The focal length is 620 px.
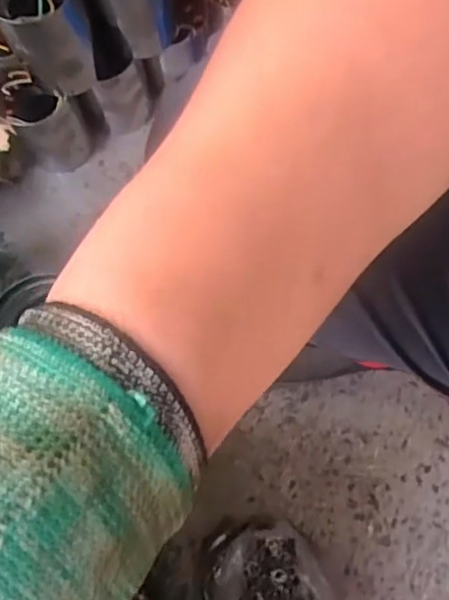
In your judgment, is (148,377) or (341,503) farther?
(341,503)

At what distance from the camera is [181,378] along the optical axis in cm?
12.8

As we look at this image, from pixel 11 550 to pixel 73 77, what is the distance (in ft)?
2.113

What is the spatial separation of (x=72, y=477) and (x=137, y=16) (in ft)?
2.008

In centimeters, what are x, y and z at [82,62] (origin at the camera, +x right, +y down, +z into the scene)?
(-14.9, -24.9, 64.4)

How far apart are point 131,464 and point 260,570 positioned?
61.1 cm

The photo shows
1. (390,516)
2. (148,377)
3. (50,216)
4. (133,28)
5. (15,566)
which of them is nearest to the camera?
(15,566)

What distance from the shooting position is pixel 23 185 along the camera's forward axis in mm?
818

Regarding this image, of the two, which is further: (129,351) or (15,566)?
(129,351)

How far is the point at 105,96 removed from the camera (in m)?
0.732

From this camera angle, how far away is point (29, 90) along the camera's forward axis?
2.387 feet

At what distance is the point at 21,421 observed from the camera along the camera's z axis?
11.0 cm

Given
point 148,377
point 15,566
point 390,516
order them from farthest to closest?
point 390,516 > point 148,377 > point 15,566

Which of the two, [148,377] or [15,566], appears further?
[148,377]

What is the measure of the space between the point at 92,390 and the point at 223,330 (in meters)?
0.034

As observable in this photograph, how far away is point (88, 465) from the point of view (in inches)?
4.33

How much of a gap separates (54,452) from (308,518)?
2.142ft

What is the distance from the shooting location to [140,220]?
0.140 metres

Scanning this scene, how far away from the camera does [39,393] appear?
11.5 centimetres

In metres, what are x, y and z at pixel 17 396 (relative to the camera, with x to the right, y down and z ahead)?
(-0.038, 0.017, 0.114)

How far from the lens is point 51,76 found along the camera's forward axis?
67.1 centimetres

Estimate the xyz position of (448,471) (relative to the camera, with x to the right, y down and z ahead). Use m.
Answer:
(0.258, 0.197, 0.717)
